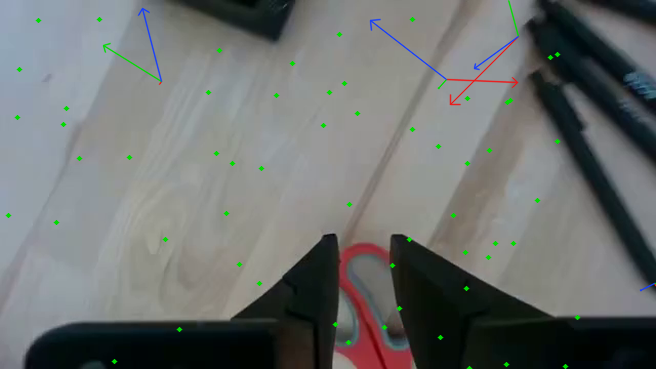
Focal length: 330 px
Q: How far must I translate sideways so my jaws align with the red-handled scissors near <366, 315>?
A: right 0.5 inches
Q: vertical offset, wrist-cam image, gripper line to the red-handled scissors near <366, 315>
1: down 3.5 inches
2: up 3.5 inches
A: 1
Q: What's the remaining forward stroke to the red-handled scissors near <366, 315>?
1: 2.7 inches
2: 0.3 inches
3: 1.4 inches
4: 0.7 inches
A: 1
